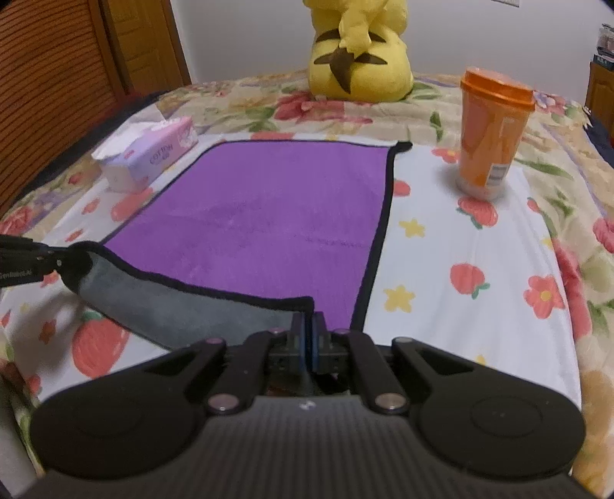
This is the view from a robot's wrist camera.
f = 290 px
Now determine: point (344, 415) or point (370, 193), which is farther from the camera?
point (370, 193)
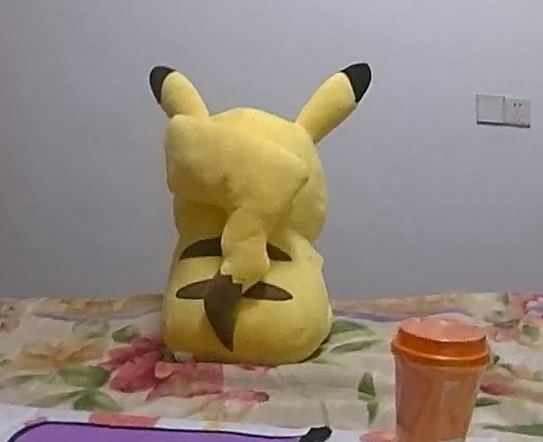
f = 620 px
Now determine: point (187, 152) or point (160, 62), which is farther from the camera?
point (160, 62)
